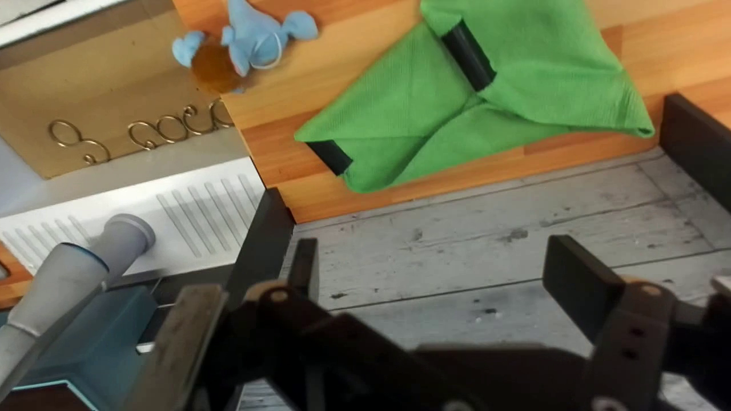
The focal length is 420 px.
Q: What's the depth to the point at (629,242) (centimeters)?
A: ~29.5 cm
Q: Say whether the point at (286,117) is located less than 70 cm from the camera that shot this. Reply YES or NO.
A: YES
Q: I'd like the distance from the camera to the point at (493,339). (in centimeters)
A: ~26.4 cm
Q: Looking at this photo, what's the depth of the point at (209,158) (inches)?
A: ~16.8 in
